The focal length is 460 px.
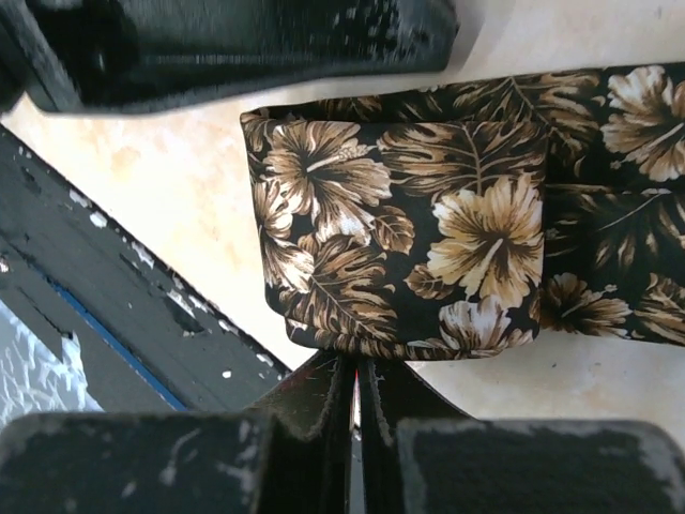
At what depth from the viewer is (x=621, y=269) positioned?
0.304 ft

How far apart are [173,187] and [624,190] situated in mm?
155

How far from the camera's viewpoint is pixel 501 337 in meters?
0.092

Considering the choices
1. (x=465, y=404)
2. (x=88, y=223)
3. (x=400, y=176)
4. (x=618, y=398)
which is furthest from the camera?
(x=88, y=223)

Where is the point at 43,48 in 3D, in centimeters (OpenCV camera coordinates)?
(-5.3, -3.7, 8.5)

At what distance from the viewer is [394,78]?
121mm

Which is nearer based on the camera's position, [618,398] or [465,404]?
[618,398]

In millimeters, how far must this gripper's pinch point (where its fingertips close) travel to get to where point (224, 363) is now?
78

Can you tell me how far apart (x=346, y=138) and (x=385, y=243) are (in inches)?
0.85

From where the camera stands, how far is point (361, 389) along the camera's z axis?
0.092 meters

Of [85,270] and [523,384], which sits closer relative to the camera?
[523,384]

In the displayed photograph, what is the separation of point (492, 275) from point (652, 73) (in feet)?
0.165

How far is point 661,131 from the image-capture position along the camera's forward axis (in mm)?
88

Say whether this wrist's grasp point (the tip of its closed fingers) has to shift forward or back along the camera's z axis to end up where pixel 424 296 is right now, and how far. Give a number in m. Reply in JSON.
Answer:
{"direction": "back", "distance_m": 0.057}

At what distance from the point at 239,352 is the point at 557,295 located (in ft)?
0.429

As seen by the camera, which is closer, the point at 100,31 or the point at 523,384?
the point at 100,31

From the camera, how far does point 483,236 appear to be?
8.6cm

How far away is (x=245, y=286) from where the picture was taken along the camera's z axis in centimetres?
17.9

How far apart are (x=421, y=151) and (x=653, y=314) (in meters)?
0.061

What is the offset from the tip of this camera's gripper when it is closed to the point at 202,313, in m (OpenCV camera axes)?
(-0.063, 0.002, 0.048)

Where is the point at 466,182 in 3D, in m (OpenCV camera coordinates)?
(0.023, -0.014, 0.084)

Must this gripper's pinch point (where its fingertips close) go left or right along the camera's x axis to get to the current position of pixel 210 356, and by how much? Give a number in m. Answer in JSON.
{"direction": "left", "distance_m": 0.062}

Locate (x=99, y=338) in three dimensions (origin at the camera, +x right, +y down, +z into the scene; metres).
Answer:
(-0.124, 0.042, 0.243)

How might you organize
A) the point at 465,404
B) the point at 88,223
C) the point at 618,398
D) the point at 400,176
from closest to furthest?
the point at 400,176
the point at 618,398
the point at 465,404
the point at 88,223

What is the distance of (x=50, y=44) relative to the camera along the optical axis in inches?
3.33

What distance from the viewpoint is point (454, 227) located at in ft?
0.284

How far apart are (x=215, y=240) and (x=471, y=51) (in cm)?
11.5
